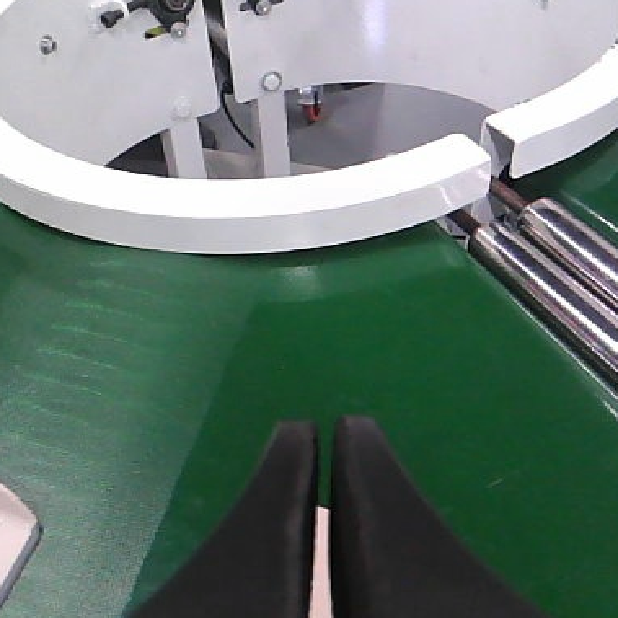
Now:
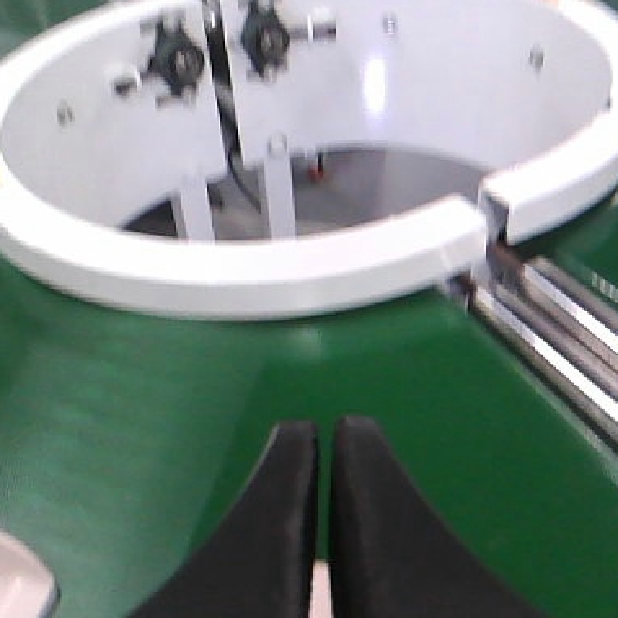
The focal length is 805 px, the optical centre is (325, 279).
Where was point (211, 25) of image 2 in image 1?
out of view
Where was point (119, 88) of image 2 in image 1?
[105, 20]
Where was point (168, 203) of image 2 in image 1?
[158, 139]
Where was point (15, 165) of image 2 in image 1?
out of view
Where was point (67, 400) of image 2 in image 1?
[50, 336]
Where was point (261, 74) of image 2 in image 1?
[255, 7]
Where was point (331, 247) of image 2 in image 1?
[327, 180]
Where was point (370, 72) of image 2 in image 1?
[370, 6]
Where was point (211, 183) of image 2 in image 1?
[203, 120]
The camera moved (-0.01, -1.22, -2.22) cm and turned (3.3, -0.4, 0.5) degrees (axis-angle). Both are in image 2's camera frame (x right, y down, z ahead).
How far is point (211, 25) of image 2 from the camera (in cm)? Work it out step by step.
In image 1: out of view, so can't triangulate
Depth by eye ≈ 96.2 cm
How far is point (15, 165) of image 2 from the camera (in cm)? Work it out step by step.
In image 1: out of view, so can't triangulate
Depth by eye ≈ 69.7 cm
